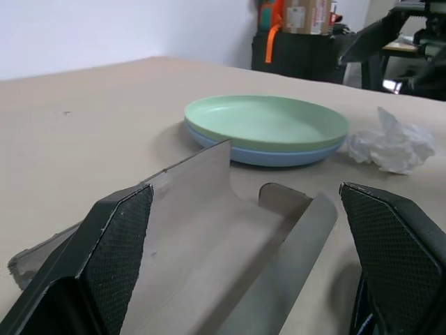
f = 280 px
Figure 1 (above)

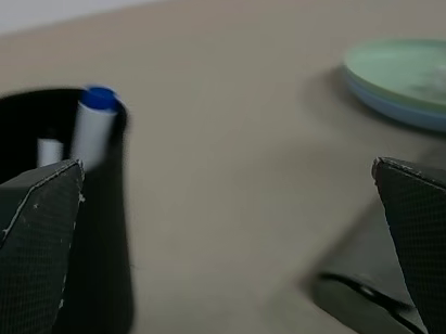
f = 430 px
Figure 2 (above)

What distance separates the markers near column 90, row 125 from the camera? Roughly 17.1 cm.
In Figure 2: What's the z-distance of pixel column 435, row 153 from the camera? It's roughly 34.9 cm from the lens.
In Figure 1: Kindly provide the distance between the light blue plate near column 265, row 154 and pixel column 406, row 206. ~18.4 cm
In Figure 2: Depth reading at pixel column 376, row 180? Looks like 10.9 cm.
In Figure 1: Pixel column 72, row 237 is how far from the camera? I'd estimate 6.4 cm.
